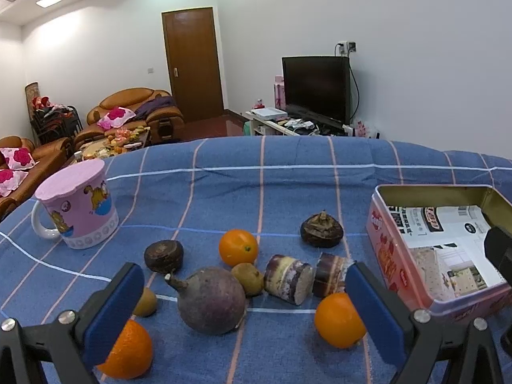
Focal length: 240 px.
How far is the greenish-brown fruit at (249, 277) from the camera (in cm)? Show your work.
Actual span: about 2.9 cm
Edges: (240, 263), (260, 294)
Span in the image = sqrt((260 - 240)^2 + (294 - 263)^2) = 37 px
Depth = focal length * actual span / span in the image = 240 * 2.9 / 37 = 18.8 cm
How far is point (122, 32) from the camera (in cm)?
306.4
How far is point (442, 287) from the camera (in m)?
0.15
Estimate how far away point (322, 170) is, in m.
0.29
